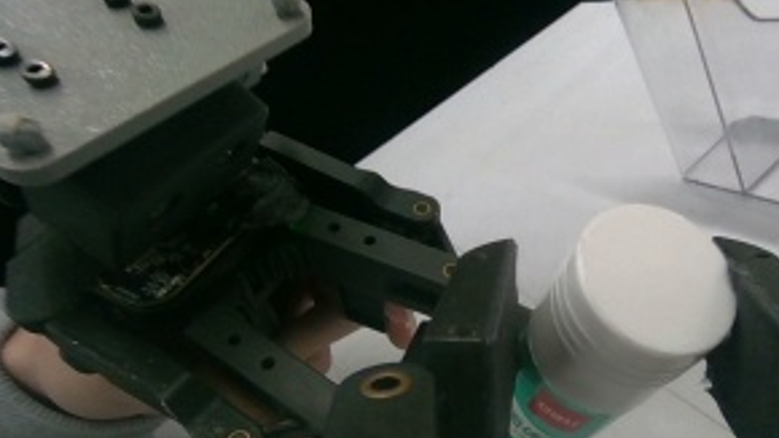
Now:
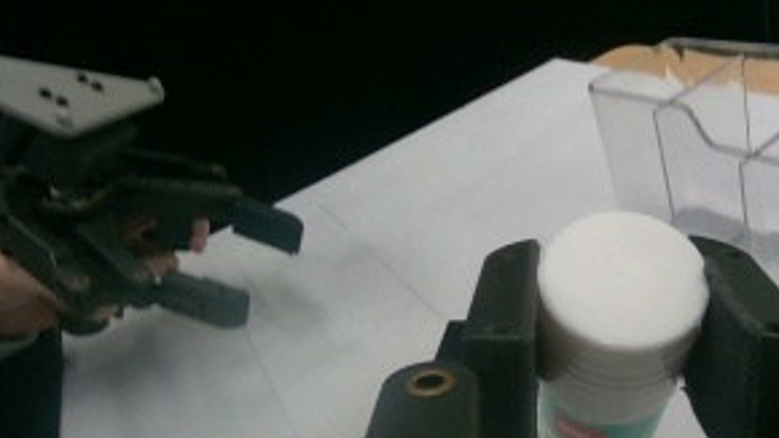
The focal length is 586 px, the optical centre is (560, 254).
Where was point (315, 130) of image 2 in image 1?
[357, 120]
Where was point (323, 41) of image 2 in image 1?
[351, 30]
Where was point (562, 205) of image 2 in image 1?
[604, 141]
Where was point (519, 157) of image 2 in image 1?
[554, 102]
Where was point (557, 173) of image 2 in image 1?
[595, 111]
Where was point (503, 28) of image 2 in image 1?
out of view
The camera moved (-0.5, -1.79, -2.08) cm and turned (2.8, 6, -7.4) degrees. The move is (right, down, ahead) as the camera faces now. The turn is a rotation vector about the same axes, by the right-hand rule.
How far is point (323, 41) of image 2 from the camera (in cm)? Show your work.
Match in image 1: (351, 30)
Lens distortion: small
Corrected for the turn = (351, 30) rotated by (-2.8, -6, 7.4) degrees = (314, 24)
Parallax in y = 24 - 41 = -17 px
Pixels from centre = 24 - 254 = -230 px
Depth = (focal length * move down - pixels from centre * move ahead) / parallax = (586 * (-1.79) - (-230) * (-2.08)) / (-17) = (-1048.94 - 478.4) / (-17) = -1527.34 / (-17) = 89.8 cm
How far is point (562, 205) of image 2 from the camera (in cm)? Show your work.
Match in image 1: (604, 141)
Lens distortion: small
Corrected for the turn = (604, 141) rotated by (-2.8, -6, 7.4) degrees = (555, 173)
Parallax in y = 173 - 205 = -32 px
Pixels from centre = 173 - 254 = -81 px
Depth = (focal length * move down - pixels from centre * move ahead) / parallax = (586 * (-1.79) - (-81) * (-2.08)) / (-32) = (-1048.94 - 168.48) / (-32) = -1217.42 / (-32) = 38.0 cm
